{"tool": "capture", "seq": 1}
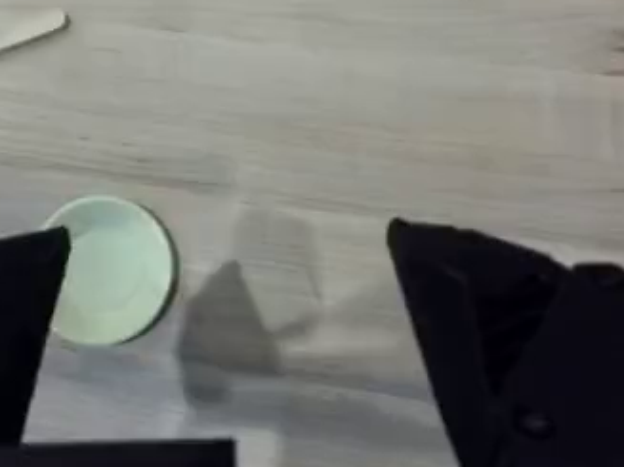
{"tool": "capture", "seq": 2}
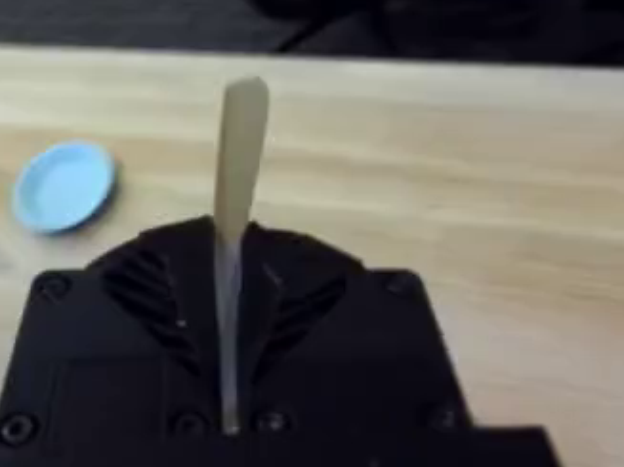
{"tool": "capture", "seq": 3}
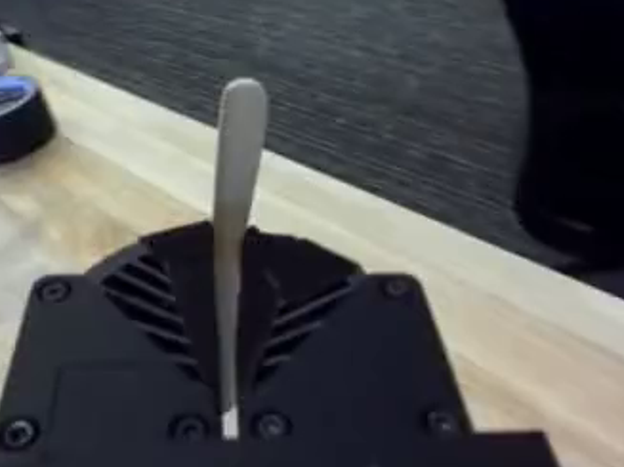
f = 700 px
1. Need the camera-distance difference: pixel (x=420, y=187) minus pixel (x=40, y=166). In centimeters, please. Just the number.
135.0
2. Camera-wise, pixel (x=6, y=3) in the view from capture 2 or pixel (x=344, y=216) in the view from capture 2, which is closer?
pixel (x=344, y=216) in the view from capture 2
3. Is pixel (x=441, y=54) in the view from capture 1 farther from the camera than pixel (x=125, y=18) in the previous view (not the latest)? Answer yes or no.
no
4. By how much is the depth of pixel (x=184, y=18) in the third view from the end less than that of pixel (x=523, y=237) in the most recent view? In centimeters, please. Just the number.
138.0
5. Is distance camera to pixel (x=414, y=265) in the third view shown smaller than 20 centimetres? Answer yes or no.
no
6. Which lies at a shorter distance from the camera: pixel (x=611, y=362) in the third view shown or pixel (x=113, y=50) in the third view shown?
pixel (x=611, y=362) in the third view shown
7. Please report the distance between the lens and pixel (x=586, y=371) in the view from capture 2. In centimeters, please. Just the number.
39.6
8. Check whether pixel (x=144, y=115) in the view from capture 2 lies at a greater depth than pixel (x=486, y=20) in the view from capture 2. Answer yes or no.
no
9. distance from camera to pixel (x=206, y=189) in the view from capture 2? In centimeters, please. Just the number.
49.3
